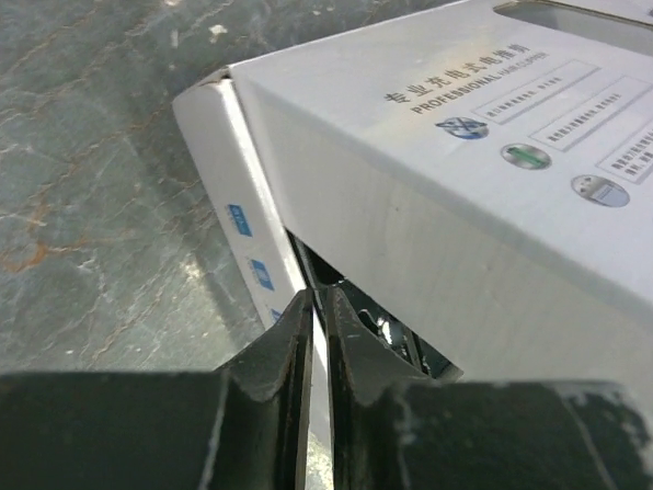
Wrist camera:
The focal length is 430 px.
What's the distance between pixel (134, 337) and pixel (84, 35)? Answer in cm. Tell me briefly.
About 13.5 cm, straight-line.
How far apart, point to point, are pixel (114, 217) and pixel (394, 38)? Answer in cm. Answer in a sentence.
It's about 14.9 cm.
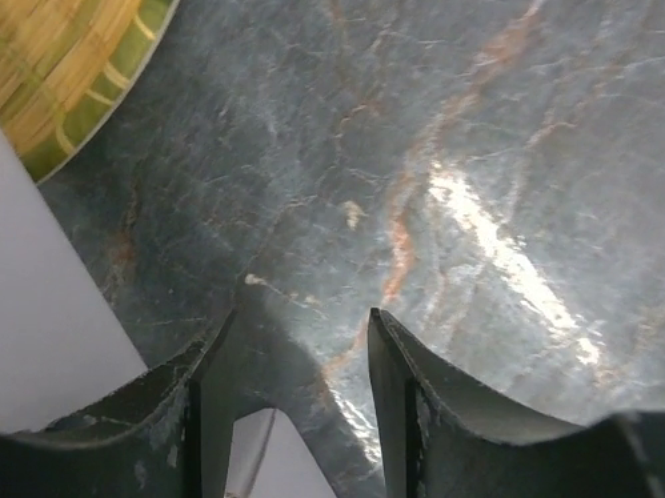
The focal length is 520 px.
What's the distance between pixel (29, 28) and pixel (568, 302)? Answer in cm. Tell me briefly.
About 22.3 cm, straight-line.
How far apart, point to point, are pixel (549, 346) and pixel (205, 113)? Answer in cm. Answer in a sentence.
It's about 16.0 cm.
